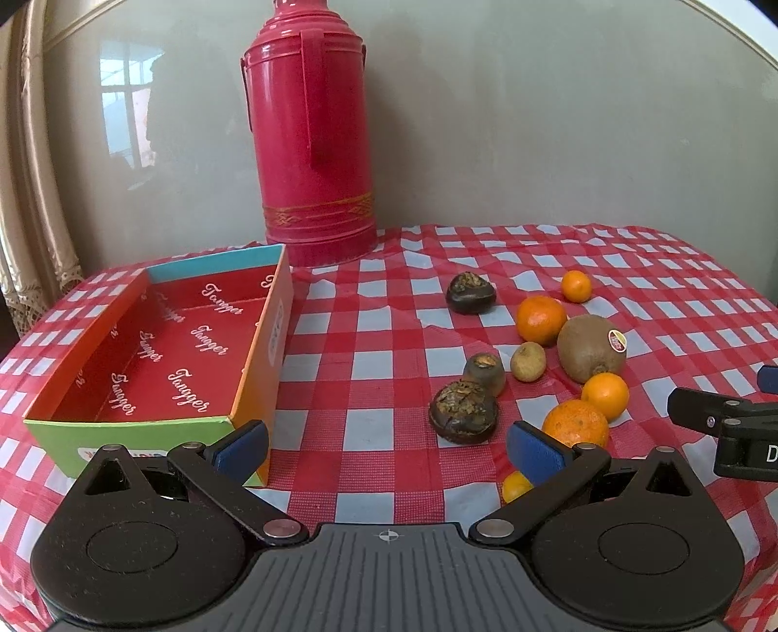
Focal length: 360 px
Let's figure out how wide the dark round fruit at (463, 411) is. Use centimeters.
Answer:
3.9
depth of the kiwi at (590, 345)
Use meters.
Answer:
0.214
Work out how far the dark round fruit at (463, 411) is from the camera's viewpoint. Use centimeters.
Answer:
19.3
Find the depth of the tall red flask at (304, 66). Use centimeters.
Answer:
26.8
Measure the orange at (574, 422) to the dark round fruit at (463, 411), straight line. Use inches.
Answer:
2.4
